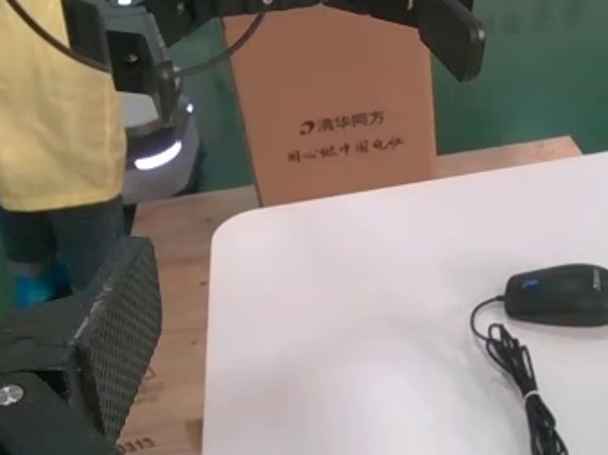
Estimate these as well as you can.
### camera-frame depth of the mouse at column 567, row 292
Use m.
0.620m

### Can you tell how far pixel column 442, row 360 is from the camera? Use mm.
614mm

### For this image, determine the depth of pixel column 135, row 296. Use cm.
13.8cm

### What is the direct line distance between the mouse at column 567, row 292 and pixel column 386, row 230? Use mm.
206mm

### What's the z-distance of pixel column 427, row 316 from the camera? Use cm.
66.1cm

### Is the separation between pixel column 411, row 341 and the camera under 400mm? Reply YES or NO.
NO

